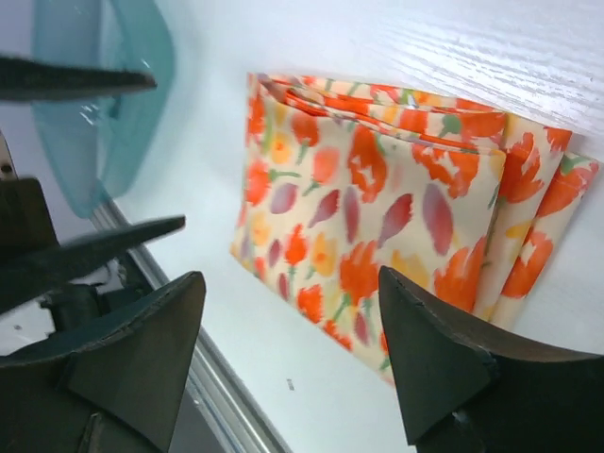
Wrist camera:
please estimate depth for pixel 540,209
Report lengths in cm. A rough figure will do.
The depth is 18 cm.
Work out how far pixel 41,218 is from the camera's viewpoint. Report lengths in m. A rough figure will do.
It's 0.19 m away.
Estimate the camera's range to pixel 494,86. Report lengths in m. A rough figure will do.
I'd estimate 0.19 m.
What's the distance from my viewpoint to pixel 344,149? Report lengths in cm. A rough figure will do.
I'd estimate 24 cm.
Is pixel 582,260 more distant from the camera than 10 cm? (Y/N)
Y
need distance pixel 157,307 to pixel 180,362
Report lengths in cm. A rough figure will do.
Roughly 3 cm in a straight line.
